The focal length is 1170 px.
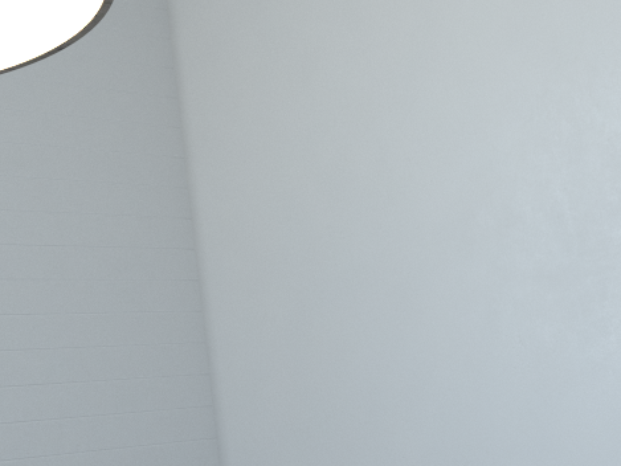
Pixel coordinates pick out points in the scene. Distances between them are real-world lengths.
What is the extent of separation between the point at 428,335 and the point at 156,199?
5.27 feet

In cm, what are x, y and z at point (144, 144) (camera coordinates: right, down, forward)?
(-77, -41, 544)

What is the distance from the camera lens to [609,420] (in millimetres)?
3873

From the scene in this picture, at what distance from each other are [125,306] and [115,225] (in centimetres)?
37

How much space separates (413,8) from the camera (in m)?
4.55

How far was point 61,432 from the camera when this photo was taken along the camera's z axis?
4807mm

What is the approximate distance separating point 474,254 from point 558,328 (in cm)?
44

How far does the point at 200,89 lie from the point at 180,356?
4.10ft

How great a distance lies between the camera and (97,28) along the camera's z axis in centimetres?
540

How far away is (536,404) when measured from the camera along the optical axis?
13.4ft

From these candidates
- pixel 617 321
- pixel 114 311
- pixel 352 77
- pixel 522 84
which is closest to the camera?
pixel 617 321

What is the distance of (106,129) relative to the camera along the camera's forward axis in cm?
531

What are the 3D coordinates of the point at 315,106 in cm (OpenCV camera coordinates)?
(2, -52, 493)

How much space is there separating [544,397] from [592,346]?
0.86 ft

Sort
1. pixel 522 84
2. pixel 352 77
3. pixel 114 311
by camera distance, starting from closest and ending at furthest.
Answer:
pixel 522 84, pixel 352 77, pixel 114 311

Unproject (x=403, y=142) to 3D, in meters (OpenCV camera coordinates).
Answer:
(0.35, -0.35, 4.57)

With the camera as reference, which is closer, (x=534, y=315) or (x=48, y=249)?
(x=534, y=315)

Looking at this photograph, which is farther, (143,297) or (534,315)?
(143,297)

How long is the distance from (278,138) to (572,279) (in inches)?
62.9

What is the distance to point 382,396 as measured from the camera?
461 cm

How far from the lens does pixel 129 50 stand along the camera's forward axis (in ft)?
18.0

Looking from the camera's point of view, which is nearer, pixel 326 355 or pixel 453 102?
pixel 453 102

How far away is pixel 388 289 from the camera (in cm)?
460
